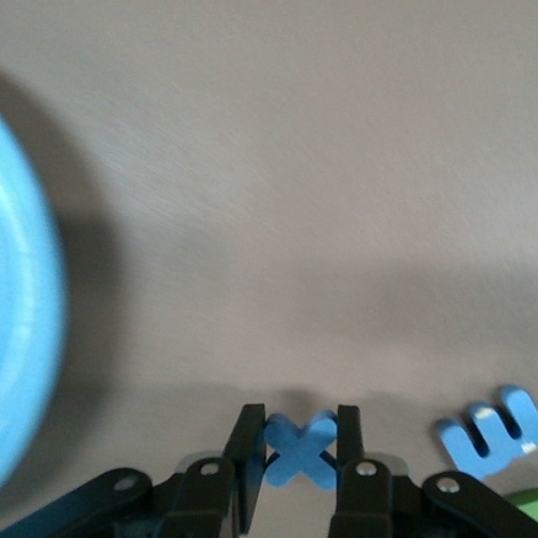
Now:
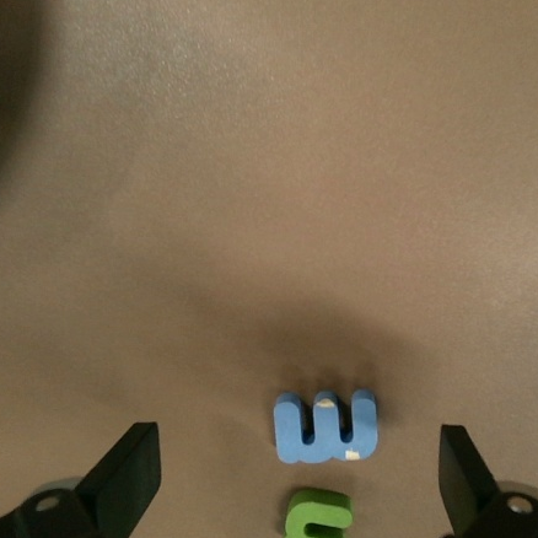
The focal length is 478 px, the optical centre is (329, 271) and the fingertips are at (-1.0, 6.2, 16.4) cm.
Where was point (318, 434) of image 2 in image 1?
[491, 443]
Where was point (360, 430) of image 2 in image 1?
[524, 421]
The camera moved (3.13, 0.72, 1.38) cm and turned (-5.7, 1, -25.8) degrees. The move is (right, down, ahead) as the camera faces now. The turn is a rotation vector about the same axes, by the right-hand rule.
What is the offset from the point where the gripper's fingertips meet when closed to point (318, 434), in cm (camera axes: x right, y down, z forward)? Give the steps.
In image 1: (491, 443)
Lens distortion: small
With the camera's turn undone = (491, 443) rotated by (5.7, -1, 25.8) degrees = (400, 441)
Shift in x = 400 - 318 = 82 px
Pixels from centre = 400 - 329 = 71 px
Depth = (focal length * move right - pixels from centre * move ahead) / shift = (478 * 3.13 - 71 * 1.38) / 82 = (1496.14 - 97.98) / 82 = 1398.16 / 82 = 17.1 cm
Right of the camera = (x - centre x) * depth / focal length = (318 - 329) * 17.1 / 478 = -0.4 cm
Down from the camera = (y - centre y) * depth / focal length = (434 - 271) * 17.1 / 478 = 5.8 cm
Offset = (right, down, depth) - fingertips = (-0.4, 5.8, 17.1) - (-1.0, 6.2, 16.4) = (0.6, -0.4, 0.7) cm
Is that point where the fingertips would close? maybe
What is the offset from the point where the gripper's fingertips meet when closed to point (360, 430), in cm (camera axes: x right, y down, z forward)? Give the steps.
In image 1: (524, 421)
Lens distortion: small
With the camera's turn undone = (524, 421) rotated by (5.7, -1, 25.8) degrees = (437, 436)
Shift in x = 437 - 360 = 77 px
Pixels from centre = 437 - 329 = 108 px
Depth = (focal length * move right - pixels from centre * move ahead) / shift = (478 * 3.13 - 108 * 1.38) / 77 = (1496.14 - 149.04) / 77 = 1347.1 / 77 = 17.5 cm
Right of the camera = (x - centre x) * depth / focal length = (360 - 329) * 17.5 / 478 = 1.1 cm
Down from the camera = (y - centre y) * depth / focal length = (430 - 271) * 17.5 / 478 = 5.8 cm
Offset = (right, down, depth) - fingertips = (1.1, 5.8, 17.5) - (-1.0, 6.2, 16.4) = (2.1, -0.4, 1.1) cm
Is that point where the fingertips would close? maybe
